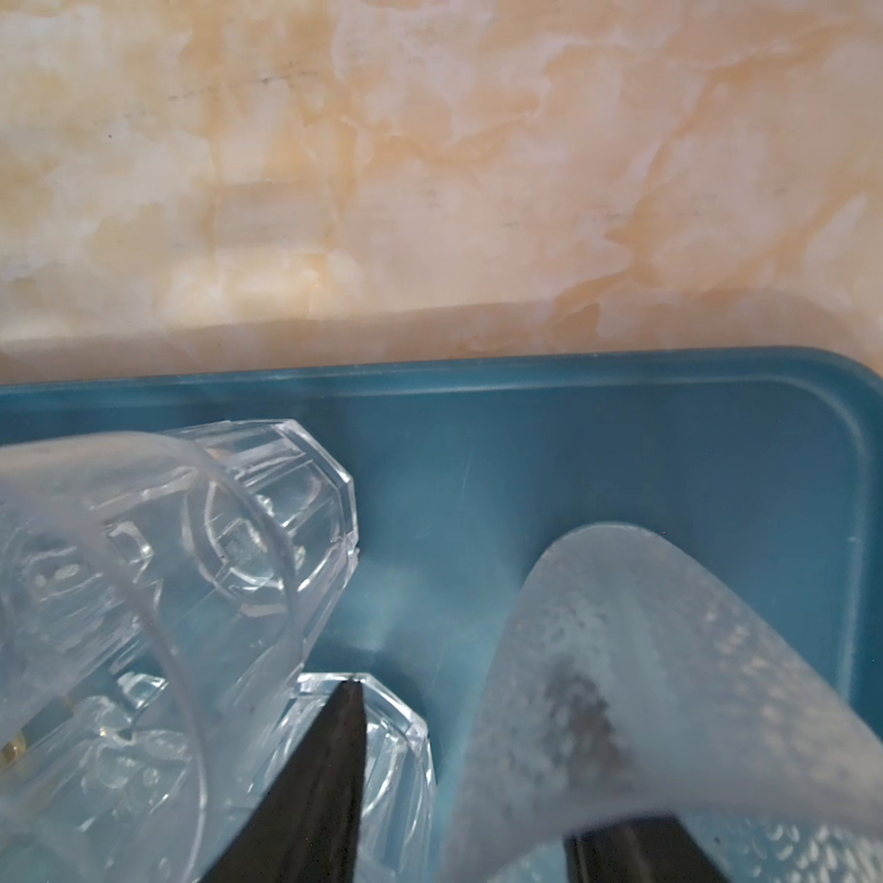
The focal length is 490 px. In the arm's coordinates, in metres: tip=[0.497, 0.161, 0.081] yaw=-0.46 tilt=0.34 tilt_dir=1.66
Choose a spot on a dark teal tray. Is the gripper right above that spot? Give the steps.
Dark teal tray: pixel (759, 452)
Where the gripper would land: (498, 564)
Offset right in the picture ~ 0.071 m
Offset up in the picture ~ 0.037 m
Picture right, in the arm's axes = (cos(yaw), sin(yaw)) = (cos(-0.46), sin(-0.46)) = (0.896, -0.444)
Picture up, in the arm's axes = (-sin(yaw), cos(yaw)) = (0.444, 0.896)
Move = offset right * picture right + offset up * picture up = 0.071 * (0.896, -0.444) + 0.037 * (0.444, 0.896) = (0.080, 0.002) m
Target = tip + move = (0.497, 0.161) + (0.080, 0.002) = (0.577, 0.163) m
Distance to move = sqrt(0.080**2 + 0.002**2) = 0.080 m
Lined up (within 0.02 m)? 0.080 >= 0.02, so no
